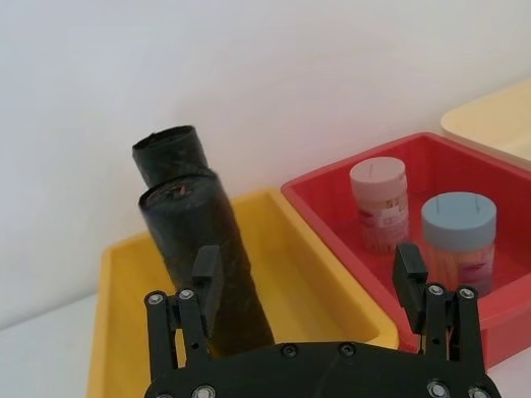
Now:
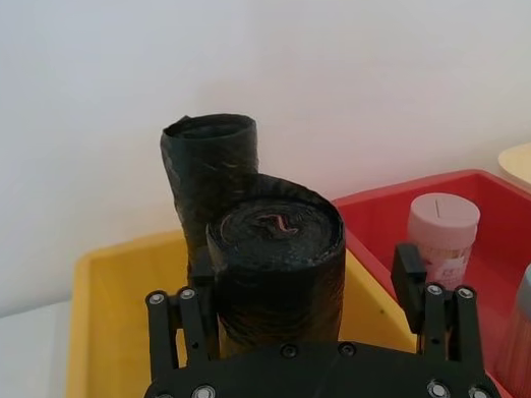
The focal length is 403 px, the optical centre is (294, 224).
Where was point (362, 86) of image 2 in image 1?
[303, 81]
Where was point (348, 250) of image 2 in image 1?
[301, 214]
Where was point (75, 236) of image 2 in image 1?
[101, 236]
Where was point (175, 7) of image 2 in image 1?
[138, 55]
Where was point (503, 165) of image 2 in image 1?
[445, 126]
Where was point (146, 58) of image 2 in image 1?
[125, 96]
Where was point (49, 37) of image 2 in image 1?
[55, 95]
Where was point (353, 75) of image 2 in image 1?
[292, 75]
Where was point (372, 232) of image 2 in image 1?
[335, 199]
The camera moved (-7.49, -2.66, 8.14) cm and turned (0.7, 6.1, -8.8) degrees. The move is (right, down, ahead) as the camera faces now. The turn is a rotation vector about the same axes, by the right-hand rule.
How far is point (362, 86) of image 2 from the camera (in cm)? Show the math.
Match in image 1: (303, 81)
Lens distortion: small
With the camera's turn undone = (303, 81) rotated by (-0.7, -6.1, 8.8) degrees = (282, 86)
Shift in x = 282 - 362 = -80 px
Pixels from centre = 282 - 294 = -12 px
Depth = (focal length * move right - pixels from centre * move ahead) / shift = (403 * (-7.49) - (-12) * 8.14) / (-80) = (-3018.47 - (-97.68)) / (-80) = -2920.79 / (-80) = 36.5 cm
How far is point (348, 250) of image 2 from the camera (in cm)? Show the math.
Match in image 1: (301, 214)
Lens distortion: small
With the camera's turn undone = (301, 214) rotated by (-0.7, -6.1, 8.8) degrees = (259, 217)
Shift in x = 259 - 348 = -89 px
Pixels from centre = 259 - 294 = -35 px
Depth = (focal length * move right - pixels from centre * move ahead) / shift = (403 * (-7.49) - (-35) * 8.14) / (-89) = (-3018.47 - (-284.9)) / (-89) = -2733.57 / (-89) = 30.7 cm
